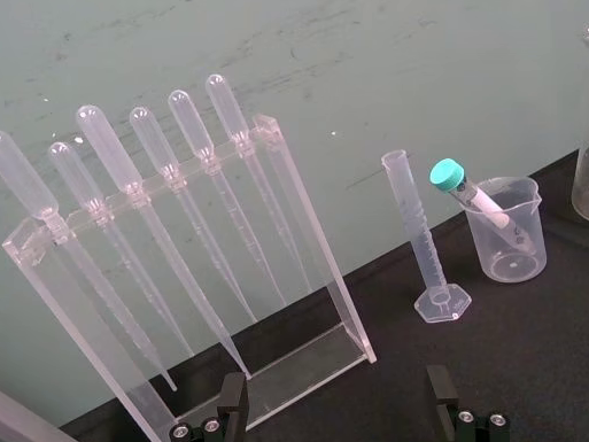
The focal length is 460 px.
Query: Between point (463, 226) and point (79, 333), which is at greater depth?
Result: Point (463, 226) is deeper.
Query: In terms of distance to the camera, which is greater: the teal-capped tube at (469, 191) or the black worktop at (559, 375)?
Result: The teal-capped tube lies farther out.
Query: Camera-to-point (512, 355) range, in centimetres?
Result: Roughly 26.6 cm from the viewpoint.
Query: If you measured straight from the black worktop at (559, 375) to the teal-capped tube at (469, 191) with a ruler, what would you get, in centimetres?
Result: Somewhere around 12.4 cm.
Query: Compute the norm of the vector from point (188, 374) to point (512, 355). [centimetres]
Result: Close to 26.1 cm.
